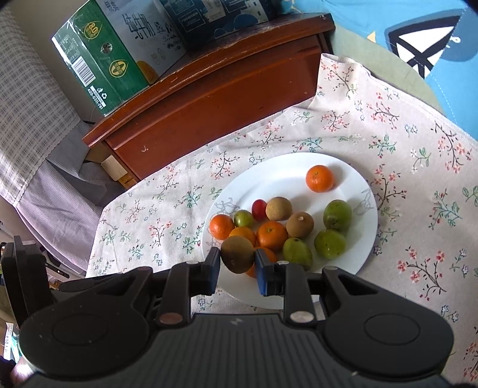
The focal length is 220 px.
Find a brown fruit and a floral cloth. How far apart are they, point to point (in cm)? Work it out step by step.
Brown fruit: at (299, 225), depth: about 21.0 cm
Floral cloth: at (415, 159), depth: about 19.9 cm
Gap in the image plane: about 17.1 cm
Depth gap = 21.0 - 19.9 = 1.1 cm
Total distance = sqrt(gap in the image plane^2 + depth gap^2) = sqrt(17.1^2 + 1.1^2) = 17.1 cm
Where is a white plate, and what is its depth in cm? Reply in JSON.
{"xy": [281, 175], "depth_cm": 29.3}
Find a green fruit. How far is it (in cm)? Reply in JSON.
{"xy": [296, 251], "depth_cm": 19.4}
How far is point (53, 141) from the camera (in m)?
0.45
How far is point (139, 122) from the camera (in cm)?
35.5
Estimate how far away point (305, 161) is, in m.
0.28
